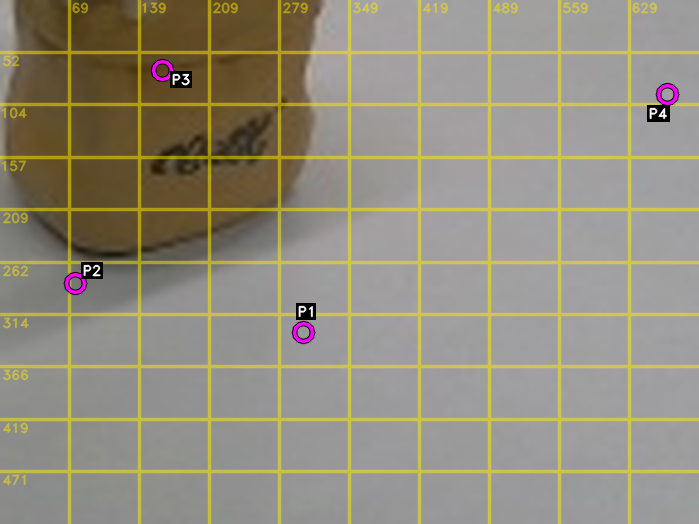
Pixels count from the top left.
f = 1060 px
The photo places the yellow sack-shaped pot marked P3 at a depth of 242mm.
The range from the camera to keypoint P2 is 269mm.
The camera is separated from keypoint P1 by 266mm.
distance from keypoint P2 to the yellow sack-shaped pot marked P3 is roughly 63mm
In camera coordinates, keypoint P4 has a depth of 366mm.
